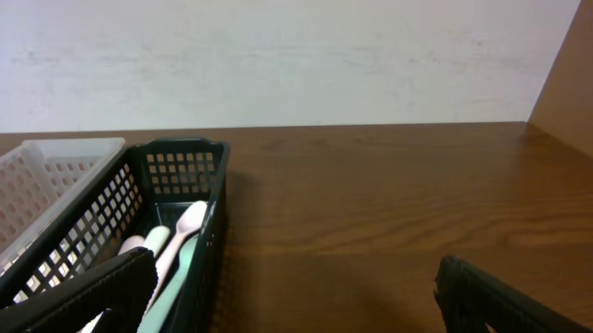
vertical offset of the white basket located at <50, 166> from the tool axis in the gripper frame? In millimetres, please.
down 79
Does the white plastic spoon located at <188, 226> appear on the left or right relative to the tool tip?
left
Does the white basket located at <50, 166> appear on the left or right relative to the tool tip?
left
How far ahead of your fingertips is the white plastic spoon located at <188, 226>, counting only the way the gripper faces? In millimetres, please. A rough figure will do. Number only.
199
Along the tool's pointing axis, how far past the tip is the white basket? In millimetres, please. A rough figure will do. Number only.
251
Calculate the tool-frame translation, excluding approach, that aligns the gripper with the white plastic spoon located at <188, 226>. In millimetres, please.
left 117, down 126
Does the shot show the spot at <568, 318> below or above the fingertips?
below
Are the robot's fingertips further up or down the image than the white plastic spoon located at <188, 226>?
down
